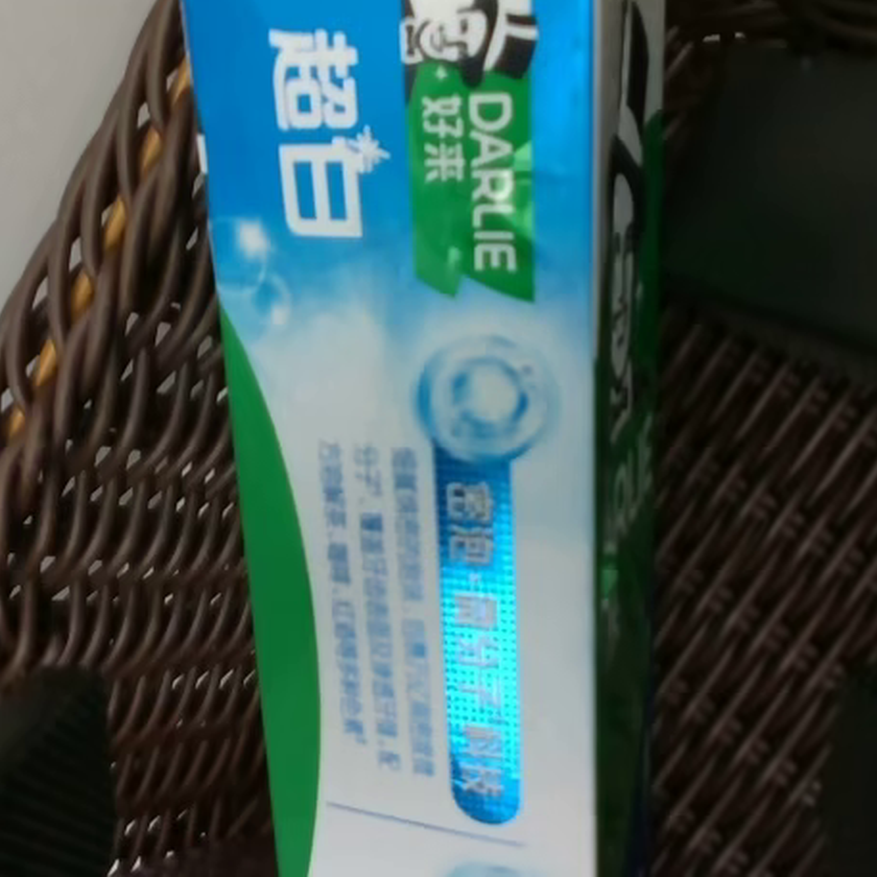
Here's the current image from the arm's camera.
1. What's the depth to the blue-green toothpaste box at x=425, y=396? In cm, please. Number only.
12.2
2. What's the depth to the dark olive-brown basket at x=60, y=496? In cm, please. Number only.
18.2
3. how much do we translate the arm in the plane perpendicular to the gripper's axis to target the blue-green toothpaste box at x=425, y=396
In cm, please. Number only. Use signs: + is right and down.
[-0.5, -3.1]
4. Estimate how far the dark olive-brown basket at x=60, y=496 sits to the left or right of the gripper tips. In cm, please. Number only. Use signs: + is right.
-6.2
